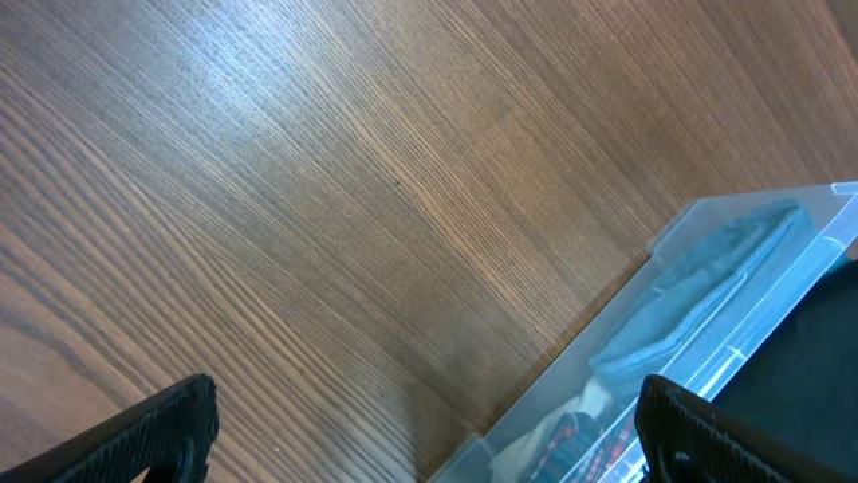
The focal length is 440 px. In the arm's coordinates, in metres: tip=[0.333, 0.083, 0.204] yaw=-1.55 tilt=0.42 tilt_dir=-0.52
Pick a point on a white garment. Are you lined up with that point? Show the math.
White garment: pixel (514, 458)
Spot straight below the gripper: (359, 260)
Gap right in the picture: about 0.103 m
Gap up in the picture: about -0.138 m
Picture right, in the arm's axes = (cos(yaw), sin(yaw)) = (cos(-1.55), sin(-1.55)) = (0.021, -1.000)
Picture up, in the arm's axes = (-sin(yaw), cos(yaw)) = (1.000, 0.021)
Move = gap right * picture right + gap up * picture up = 0.103 * (0.021, -1.000) + (-0.138) * (1.000, 0.021) = (-0.136, -0.106) m
Target = tip + move = (0.333, 0.083) + (-0.136, -0.106) = (0.197, -0.023) m
Distance to move = sqrt((-0.136)^2 + (-0.106)^2) = 0.172 m
Lined up (within 0.02 m)? 0.172 >= 0.02, so no
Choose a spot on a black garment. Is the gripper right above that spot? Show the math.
Black garment: pixel (791, 395)
Spot straight below the gripper: (359, 260)
Gap right in the picture: about 0.249 m
Gap up in the picture: about -0.073 m
Picture right, in the arm's axes = (cos(yaw), sin(yaw)) = (cos(-1.55), sin(-1.55)) = (0.021, -1.000)
Picture up, in the arm's axes = (-sin(yaw), cos(yaw)) = (1.000, 0.021)
Move = gap right * picture right + gap up * picture up = 0.249 * (0.021, -1.000) + (-0.073) * (1.000, 0.021) = (-0.068, -0.251) m
Target = tip + move = (0.333, 0.083) + (-0.068, -0.251) = (0.265, -0.168) m
Distance to move = sqrt((-0.068)^2 + (-0.251)^2) = 0.260 m
Lined up (within 0.02 m)? 0.260 >= 0.02, so no
